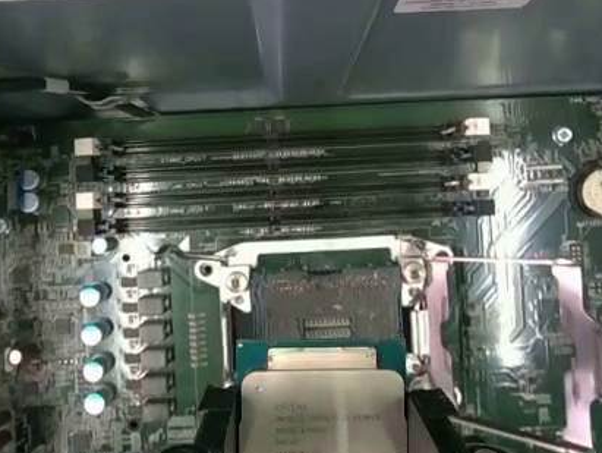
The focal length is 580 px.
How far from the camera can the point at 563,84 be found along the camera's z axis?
226 millimetres

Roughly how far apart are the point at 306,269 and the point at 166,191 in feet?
0.213

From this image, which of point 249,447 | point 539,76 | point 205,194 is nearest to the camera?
point 249,447

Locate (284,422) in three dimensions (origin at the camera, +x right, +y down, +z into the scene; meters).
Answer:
(-0.004, 0.049, 0.149)

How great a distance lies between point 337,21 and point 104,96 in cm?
11.1

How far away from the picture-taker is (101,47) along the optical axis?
157 mm

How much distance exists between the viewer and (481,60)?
184 millimetres

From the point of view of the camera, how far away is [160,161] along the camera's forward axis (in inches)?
9.16

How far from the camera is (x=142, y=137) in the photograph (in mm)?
233

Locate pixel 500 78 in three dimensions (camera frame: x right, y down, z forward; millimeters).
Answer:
(73, -54, 211)

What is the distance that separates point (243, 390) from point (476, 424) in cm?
12.4

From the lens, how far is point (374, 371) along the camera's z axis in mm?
150

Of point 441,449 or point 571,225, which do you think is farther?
point 571,225

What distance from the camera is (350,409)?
14.9 centimetres

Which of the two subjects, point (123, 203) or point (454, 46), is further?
point (123, 203)

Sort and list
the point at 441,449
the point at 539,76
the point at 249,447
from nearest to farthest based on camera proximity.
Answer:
the point at 441,449 → the point at 249,447 → the point at 539,76

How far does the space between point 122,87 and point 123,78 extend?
0.012m

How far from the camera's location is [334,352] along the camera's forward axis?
154 mm

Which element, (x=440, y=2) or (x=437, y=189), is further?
(x=437, y=189)

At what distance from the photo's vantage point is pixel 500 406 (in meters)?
0.240

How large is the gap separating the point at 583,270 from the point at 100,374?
19.8 cm

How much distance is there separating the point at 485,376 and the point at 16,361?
185 mm

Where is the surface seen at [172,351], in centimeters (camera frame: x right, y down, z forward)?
(-5.2, 5.0, 23.6)
